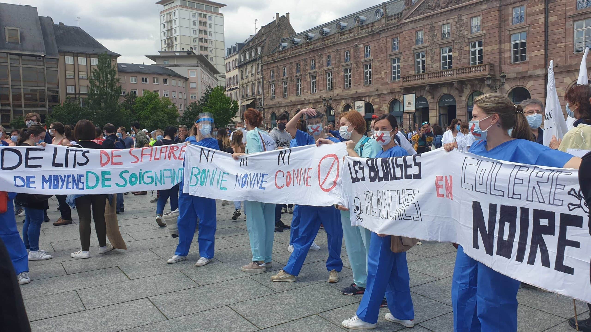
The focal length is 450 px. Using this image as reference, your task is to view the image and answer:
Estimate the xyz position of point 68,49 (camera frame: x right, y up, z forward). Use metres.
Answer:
(-39.01, 20.05, 76.94)

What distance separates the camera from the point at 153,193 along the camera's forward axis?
13906 mm

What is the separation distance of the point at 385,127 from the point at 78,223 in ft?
23.8

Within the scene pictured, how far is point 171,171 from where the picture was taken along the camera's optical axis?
654cm

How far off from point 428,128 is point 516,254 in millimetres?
11106

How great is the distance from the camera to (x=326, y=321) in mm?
3898

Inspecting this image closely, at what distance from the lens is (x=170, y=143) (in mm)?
9789

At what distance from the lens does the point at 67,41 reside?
78125 mm

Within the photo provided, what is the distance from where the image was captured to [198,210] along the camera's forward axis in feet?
19.4

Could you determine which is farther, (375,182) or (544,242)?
(375,182)

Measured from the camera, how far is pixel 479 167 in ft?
9.57

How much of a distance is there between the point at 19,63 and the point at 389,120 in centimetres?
7849

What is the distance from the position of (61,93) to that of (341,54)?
50549mm

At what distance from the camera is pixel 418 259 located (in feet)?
19.1

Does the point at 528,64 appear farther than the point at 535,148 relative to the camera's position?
Yes

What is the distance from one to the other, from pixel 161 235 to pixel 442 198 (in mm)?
5723

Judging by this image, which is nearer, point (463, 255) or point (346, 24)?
point (463, 255)

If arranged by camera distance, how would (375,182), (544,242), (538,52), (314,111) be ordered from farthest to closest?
(538,52) → (314,111) → (375,182) → (544,242)

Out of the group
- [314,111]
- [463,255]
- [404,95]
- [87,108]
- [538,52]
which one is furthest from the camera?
[87,108]

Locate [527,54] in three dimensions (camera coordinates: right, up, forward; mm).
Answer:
(17431, 8339, 33594)

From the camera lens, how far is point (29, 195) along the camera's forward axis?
240 inches

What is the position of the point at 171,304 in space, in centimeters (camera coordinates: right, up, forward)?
(-121, -136, 439)

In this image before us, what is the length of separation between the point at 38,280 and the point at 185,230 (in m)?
1.79
